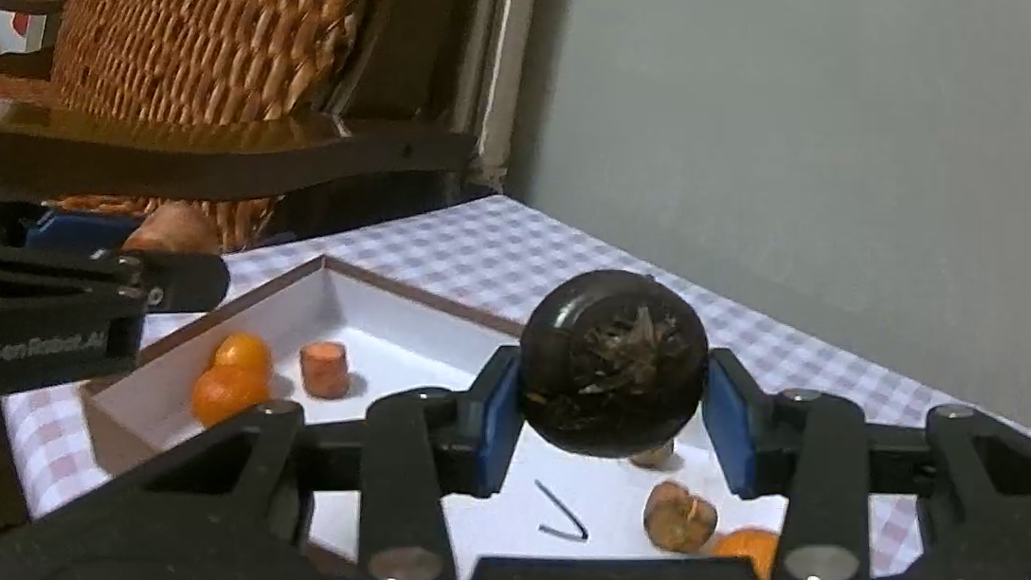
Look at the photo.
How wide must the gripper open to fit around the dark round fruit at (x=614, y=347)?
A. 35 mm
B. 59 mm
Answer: A
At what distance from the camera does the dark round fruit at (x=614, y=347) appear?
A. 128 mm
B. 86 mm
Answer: A
